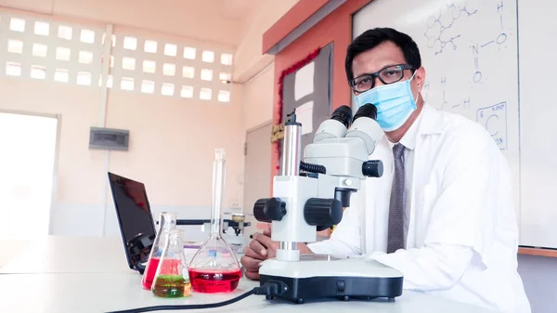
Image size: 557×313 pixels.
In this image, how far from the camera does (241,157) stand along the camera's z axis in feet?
17.9

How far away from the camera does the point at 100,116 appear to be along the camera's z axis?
4965 mm

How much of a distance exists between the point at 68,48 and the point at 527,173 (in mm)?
4621

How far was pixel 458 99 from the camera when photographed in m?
2.04

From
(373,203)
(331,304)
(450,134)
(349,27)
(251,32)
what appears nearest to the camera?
(331,304)

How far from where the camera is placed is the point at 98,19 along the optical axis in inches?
196

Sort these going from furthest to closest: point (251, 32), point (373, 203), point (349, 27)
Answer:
point (251, 32)
point (349, 27)
point (373, 203)

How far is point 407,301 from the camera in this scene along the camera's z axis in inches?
36.6

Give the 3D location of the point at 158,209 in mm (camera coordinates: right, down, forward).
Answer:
(-1300, 572, 5062)

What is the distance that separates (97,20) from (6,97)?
1.21 metres

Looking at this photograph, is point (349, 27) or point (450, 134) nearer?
point (450, 134)

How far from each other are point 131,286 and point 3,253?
14.4 feet

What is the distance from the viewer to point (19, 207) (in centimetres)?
482

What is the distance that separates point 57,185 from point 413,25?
3.93 metres

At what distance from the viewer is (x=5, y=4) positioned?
15.5 ft

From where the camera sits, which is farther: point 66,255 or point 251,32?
point 251,32

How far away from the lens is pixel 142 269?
1246 millimetres

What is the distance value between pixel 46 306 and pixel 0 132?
4673 millimetres

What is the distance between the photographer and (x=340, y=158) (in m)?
0.93

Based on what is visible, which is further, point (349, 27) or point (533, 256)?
point (349, 27)

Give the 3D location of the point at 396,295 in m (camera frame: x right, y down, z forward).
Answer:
(0.23, 0.27, 0.91)

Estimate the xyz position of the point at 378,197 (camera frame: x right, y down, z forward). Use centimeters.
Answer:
(34, 14, 161)

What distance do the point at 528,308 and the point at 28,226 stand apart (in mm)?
4840
